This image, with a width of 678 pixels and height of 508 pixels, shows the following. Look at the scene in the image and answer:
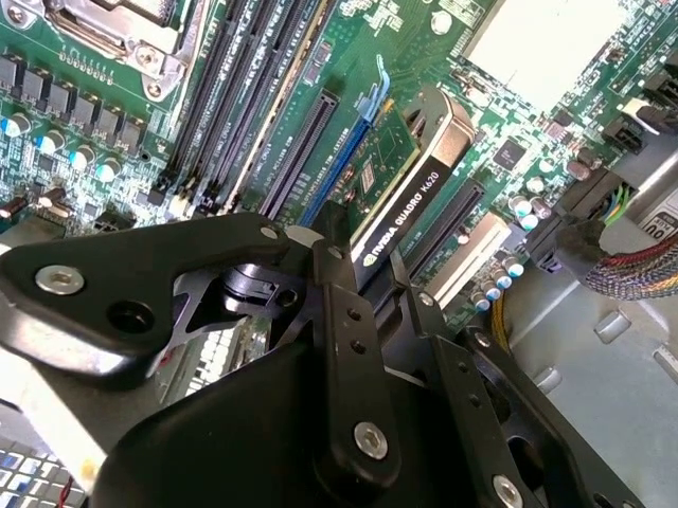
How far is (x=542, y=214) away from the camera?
0.201 meters

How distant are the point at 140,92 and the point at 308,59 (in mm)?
75

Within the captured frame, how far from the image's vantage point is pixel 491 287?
8.94 inches

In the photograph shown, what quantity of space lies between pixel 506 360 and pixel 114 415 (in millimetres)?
98

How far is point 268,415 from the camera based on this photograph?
67 mm

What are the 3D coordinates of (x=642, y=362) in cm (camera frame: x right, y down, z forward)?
(11.7, 4.2, 15.9)

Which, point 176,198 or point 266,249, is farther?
point 176,198

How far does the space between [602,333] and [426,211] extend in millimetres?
95

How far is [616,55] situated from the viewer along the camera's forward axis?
0.174 metres

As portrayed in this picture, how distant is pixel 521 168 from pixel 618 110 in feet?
0.152

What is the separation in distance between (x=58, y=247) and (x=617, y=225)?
21.6 cm

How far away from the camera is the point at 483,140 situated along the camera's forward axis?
193mm

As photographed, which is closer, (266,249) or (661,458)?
(266,249)

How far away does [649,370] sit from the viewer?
0.155 m

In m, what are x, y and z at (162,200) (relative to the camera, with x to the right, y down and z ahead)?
(-0.080, -0.024, 0.190)

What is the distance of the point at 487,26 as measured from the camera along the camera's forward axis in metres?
0.164

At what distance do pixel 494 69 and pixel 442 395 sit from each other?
145mm

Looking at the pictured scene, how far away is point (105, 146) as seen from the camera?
19.3 centimetres

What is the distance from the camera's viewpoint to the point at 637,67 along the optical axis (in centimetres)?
17.7

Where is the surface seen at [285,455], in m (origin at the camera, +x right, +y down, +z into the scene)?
(-0.008, 0.030, 0.063)

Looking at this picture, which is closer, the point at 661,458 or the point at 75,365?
the point at 75,365

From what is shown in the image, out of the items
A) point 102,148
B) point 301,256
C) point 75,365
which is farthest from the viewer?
point 102,148

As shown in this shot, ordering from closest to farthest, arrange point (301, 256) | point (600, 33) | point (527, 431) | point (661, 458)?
1. point (527, 431)
2. point (301, 256)
3. point (661, 458)
4. point (600, 33)
